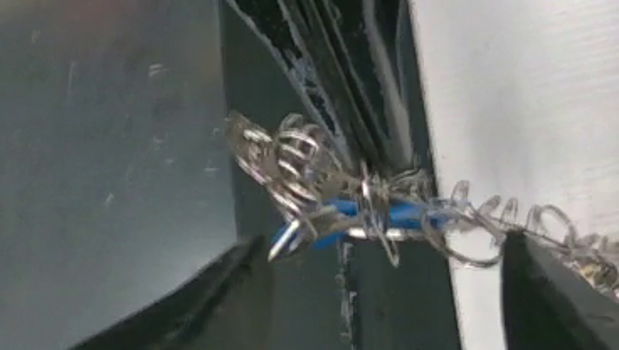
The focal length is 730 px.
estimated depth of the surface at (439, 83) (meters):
0.400
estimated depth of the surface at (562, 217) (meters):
0.360
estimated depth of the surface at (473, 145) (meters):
0.386
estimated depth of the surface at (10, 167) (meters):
0.533
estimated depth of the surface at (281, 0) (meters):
0.140
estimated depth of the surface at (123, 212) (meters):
0.484
